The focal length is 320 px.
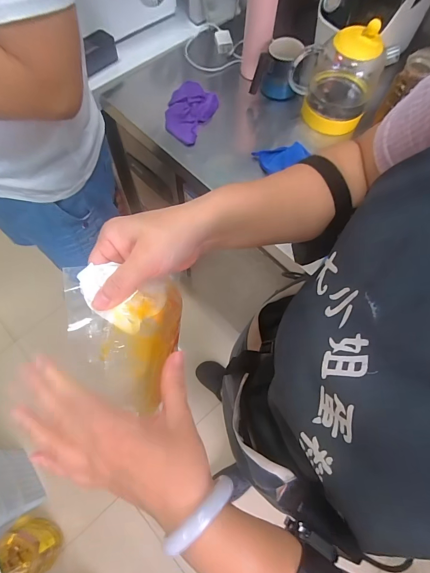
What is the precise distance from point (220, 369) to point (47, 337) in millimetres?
847

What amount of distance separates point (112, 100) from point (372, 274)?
936mm

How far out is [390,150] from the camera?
0.986ft

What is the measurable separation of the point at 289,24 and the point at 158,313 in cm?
124.0

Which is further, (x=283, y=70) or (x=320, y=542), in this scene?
(x=283, y=70)

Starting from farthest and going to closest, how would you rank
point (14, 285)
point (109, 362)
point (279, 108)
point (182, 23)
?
point (14, 285) → point (182, 23) → point (279, 108) → point (109, 362)

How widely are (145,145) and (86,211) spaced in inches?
10.62

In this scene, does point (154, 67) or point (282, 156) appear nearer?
point (282, 156)

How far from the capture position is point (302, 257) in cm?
41.3

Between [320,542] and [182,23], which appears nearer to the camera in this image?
[320,542]

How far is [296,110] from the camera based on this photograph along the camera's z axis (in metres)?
0.851

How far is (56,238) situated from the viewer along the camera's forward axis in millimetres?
726

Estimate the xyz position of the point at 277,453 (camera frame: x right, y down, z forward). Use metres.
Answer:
(0.077, 0.208, 0.367)

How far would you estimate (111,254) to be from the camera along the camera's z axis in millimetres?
261

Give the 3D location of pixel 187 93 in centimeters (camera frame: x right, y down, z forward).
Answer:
(-7.0, -45.5, 82.5)

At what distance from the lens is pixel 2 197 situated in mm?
620

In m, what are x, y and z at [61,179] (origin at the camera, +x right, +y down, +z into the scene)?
(-0.295, -0.198, 0.624)

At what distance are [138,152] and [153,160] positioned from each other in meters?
0.076

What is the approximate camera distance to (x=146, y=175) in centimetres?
98.4

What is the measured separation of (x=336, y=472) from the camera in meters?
0.218

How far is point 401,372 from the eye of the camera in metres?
0.199

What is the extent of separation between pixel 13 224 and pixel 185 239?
606mm

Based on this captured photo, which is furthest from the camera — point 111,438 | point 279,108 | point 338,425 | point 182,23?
point 182,23
